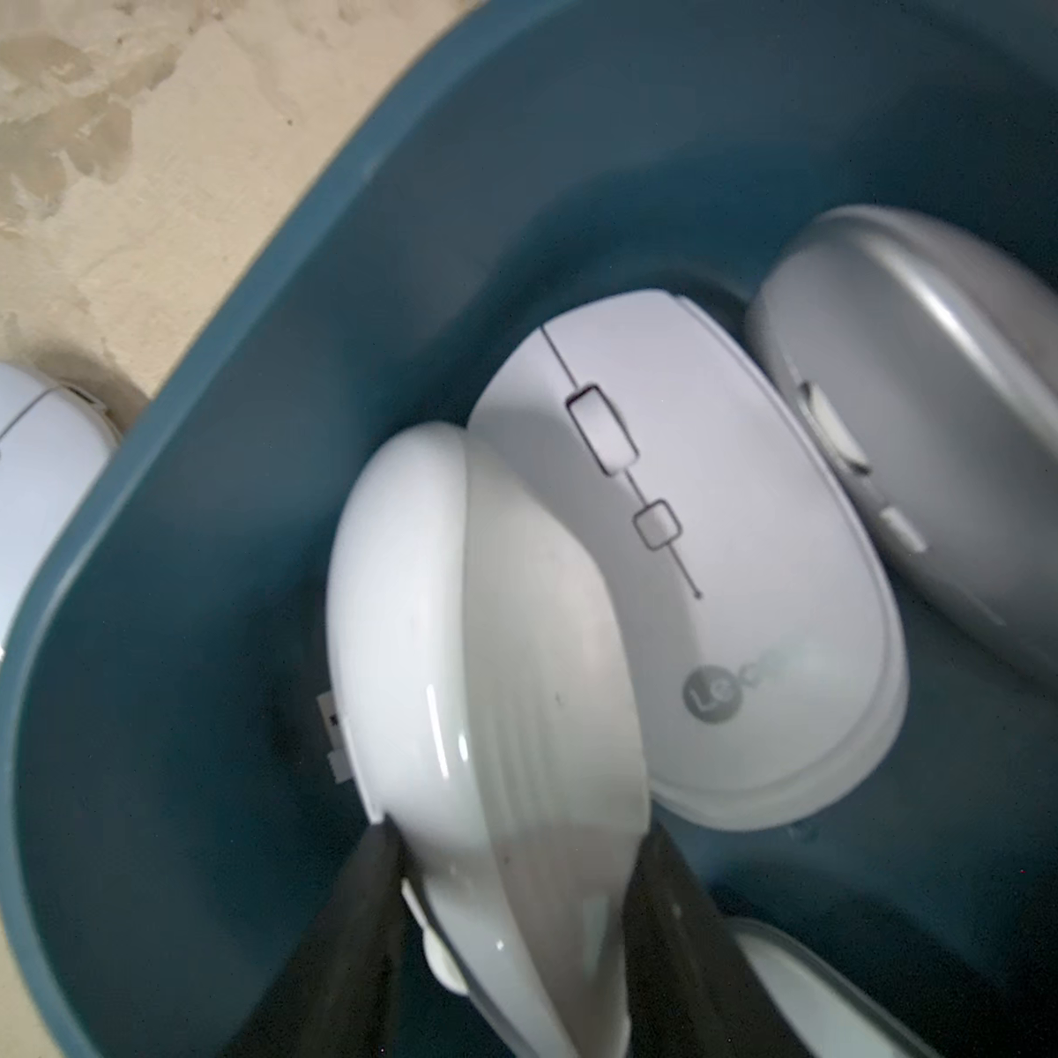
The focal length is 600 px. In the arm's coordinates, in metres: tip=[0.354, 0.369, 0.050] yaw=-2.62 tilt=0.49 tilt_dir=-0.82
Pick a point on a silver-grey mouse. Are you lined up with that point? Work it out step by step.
Silver-grey mouse: pixel (1054, 459)
Where the gripper would land: (520, 862)
Offset right in the image ≈ 0.070 m
Offset up in the image ≈ 0.059 m
Image right, in the arm's axes = (cos(yaw), sin(yaw)) = (cos(-2.62), sin(-2.62)) = (-0.867, -0.498)
Image up, in the arm's axes = (-sin(yaw), cos(yaw)) = (0.498, -0.867)
Move = offset right × image right + offset up × image up = 0.070 × (-0.867, -0.498) + 0.059 × (0.498, -0.867) = (-0.031, -0.086) m
Target = tip + move = (0.354, 0.369) + (-0.031, -0.086) = (0.323, 0.283) m
Distance to move = √((-0.031)² + (-0.086)²) = 0.091 m
Lined up (within 0.02 m)? 0.091 ≥ 0.02, so no
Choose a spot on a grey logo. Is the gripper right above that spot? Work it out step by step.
Grey logo: pixel (712, 696)
Where the gripper would land: (520, 862)
Offset right in the image ≈ 0.032 m
Offset up in the image ≈ 0.023 m
Image right, in the arm's axes = (cos(yaw), sin(yaw)) = (cos(-2.62), sin(-2.62)) = (-0.867, -0.498)
Image up, in the arm's axes = (-sin(yaw), cos(yaw)) = (0.498, -0.867)
Move = offset right × image right + offset up × image up = 0.032 × (-0.867, -0.498) + 0.023 × (0.498, -0.867) = (-0.016, -0.036) m
Target = tip + move = (0.354, 0.369) + (-0.016, -0.036) = (0.338, 0.333) m
Distance to move = √((-0.016)² + (-0.036)²) = 0.039 m
Lined up (within 0.02 m)? 0.039 ≥ 0.02, so no
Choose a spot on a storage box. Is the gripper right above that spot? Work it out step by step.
Storage box: pixel (229, 367)
Where the gripper would land: (520, 862)
Offset right in the image ≈ -0.036 m
Offset up in the image ≈ 0.069 m
Image right, in the arm's axes = (cos(yaw), sin(yaw)) = (cos(-2.62), sin(-2.62)) = (-0.867, -0.498)
Image up, in the arm's axes = (-sin(yaw), cos(yaw)) = (0.498, -0.867)
Move = offset right × image right + offset up × image up = -0.036 × (-0.867, -0.498) + 0.069 × (0.498, -0.867) = (0.066, -0.042) m
Target = tip + move = (0.354, 0.369) + (0.066, -0.042) = (0.420, 0.327) m
Distance to move = √(0.066² + (-0.042)²) = 0.078 m
Lined up (within 0.02 m)? 0.078 ≥ 0.02, so no
